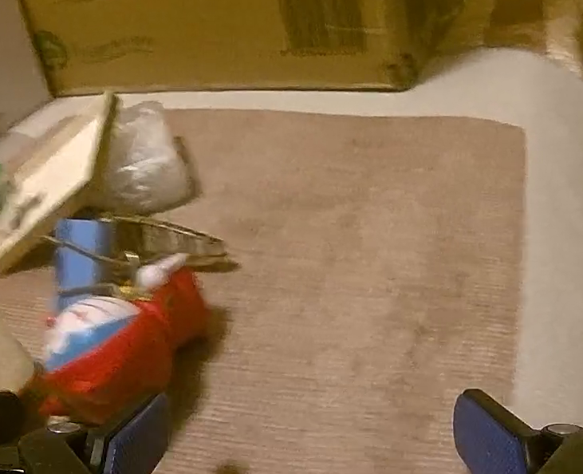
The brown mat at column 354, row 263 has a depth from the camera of 24.5 cm.
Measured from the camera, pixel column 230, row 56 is 40.0 cm away.
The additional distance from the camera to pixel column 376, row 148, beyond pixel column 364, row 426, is 13.4 cm.
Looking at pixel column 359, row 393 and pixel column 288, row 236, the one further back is pixel column 288, row 236.
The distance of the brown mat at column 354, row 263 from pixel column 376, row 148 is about 9.3 cm.
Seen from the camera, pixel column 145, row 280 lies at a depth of 20.3 cm.
